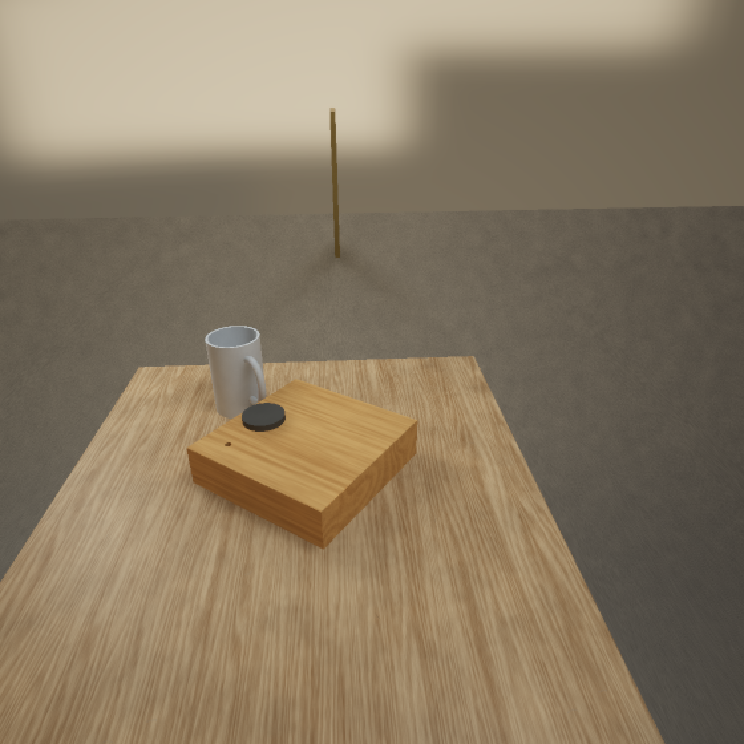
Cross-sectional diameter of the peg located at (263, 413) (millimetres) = 51
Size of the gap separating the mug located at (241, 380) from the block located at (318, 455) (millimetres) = 5
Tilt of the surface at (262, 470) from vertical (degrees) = 90
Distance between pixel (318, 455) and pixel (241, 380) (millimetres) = 188
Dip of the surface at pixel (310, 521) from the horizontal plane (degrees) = 90
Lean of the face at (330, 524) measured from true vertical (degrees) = 0
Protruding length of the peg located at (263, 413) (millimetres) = 8
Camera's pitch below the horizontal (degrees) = 28
